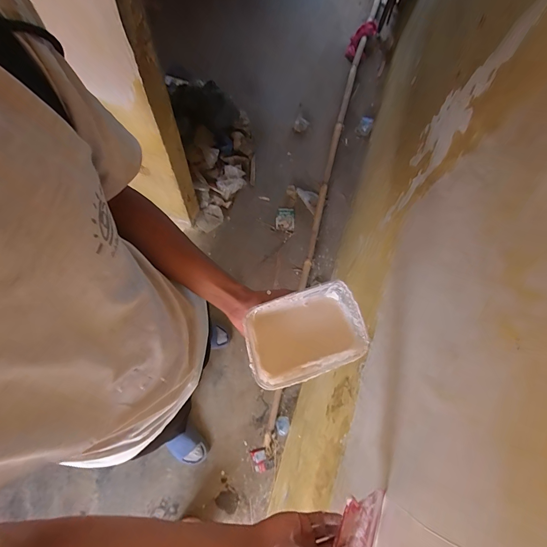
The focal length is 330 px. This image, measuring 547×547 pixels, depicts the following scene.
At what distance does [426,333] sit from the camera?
0.55 metres

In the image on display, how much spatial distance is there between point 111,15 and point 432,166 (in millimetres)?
751

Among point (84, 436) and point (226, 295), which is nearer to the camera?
point (84, 436)

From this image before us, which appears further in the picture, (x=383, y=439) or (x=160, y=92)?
(x=160, y=92)

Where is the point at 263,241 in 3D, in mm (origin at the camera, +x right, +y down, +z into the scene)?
(-48, -159, 1641)

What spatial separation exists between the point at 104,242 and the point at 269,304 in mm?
239

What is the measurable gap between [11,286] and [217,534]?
38.3 cm

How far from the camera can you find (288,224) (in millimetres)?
1632

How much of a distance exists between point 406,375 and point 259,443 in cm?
100.2

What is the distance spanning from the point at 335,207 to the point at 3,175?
61.64 inches

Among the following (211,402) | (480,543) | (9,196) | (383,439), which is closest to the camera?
(9,196)

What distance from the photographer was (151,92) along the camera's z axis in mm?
861

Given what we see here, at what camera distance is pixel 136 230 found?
18.72 inches

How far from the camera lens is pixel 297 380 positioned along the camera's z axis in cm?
45.8

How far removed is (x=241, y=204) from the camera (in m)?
1.67

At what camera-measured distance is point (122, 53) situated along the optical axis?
2.471 feet

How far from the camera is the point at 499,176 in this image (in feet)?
1.60

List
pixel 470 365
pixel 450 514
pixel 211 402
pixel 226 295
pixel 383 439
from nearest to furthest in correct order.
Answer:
pixel 450 514 → pixel 470 365 → pixel 226 295 → pixel 383 439 → pixel 211 402

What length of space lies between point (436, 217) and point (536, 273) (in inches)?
11.93

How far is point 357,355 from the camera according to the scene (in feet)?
1.54

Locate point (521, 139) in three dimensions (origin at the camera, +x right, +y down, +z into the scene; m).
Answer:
(0.353, -0.191, 0.471)

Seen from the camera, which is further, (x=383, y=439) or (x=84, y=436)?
(x=383, y=439)

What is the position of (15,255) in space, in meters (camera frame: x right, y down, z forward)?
(-0.159, -0.011, 0.204)
